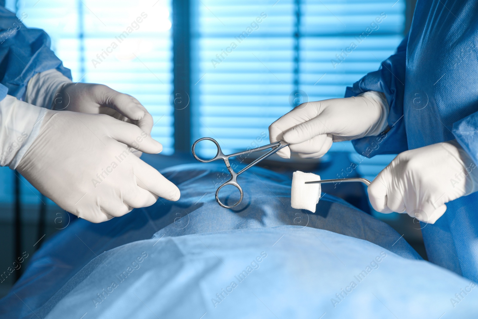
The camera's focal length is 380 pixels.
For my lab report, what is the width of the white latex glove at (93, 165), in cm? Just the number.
11.4

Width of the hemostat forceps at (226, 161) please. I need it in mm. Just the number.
77

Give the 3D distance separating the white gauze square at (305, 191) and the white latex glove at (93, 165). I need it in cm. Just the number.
23.8

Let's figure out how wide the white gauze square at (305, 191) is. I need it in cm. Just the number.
3.5

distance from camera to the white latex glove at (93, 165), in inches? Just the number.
16.0

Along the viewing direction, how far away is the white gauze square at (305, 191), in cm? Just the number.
44.0

